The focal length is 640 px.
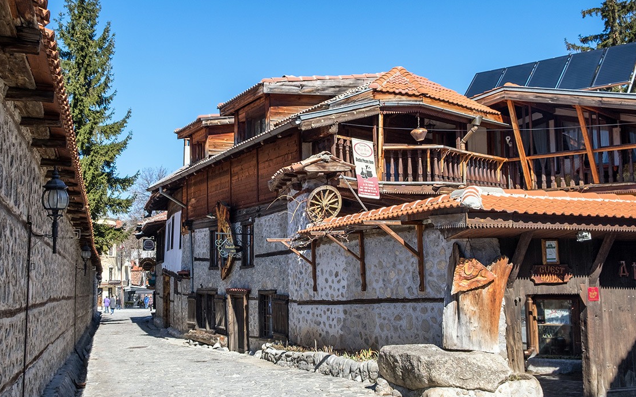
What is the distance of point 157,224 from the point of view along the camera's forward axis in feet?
109

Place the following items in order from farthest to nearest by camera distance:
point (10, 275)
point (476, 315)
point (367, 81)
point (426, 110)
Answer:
point (367, 81) → point (426, 110) → point (476, 315) → point (10, 275)

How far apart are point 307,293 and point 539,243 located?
23.7 ft

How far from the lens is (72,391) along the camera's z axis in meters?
12.3

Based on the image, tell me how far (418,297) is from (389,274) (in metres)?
0.97

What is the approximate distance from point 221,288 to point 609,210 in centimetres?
1513

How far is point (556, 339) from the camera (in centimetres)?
1748

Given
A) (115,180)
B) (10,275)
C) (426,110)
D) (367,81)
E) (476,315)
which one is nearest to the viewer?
(10,275)

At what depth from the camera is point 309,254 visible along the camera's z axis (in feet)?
54.4

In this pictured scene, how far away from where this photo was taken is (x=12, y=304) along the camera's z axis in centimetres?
655

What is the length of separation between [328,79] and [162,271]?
17286 millimetres

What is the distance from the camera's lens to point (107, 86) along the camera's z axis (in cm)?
2873

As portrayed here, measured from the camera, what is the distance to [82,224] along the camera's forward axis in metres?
16.1

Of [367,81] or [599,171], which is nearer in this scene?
[599,171]

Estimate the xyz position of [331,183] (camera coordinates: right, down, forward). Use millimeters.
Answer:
(340, -381, 16136)

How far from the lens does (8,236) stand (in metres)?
6.30

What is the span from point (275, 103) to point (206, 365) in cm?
890

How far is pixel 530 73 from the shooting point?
21953 millimetres

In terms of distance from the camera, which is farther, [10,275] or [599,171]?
[599,171]

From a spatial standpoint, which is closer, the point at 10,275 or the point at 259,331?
the point at 10,275

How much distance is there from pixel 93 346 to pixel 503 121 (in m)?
16.2

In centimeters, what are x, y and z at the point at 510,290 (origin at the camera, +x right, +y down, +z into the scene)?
(310, 148, 1055)

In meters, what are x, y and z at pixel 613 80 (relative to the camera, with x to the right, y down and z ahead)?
(8.63, -3.45, 19.31)
